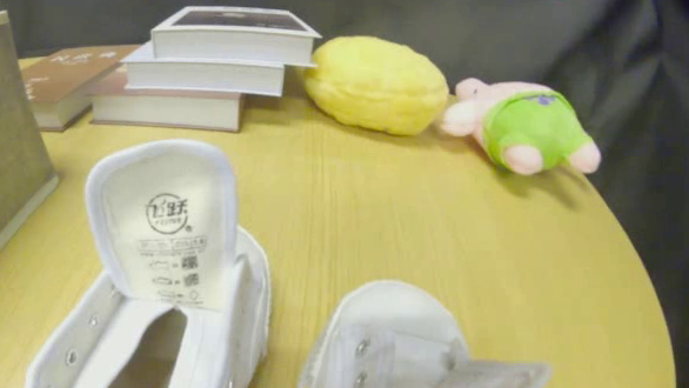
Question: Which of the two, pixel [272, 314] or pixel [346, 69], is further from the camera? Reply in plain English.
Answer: Pixel [346, 69] is further away.

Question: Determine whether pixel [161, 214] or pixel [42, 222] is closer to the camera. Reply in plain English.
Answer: The closer one is pixel [161, 214].

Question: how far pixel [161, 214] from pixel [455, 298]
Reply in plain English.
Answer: Around 0.211 m.

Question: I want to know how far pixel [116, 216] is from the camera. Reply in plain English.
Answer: It's about 0.114 m away.

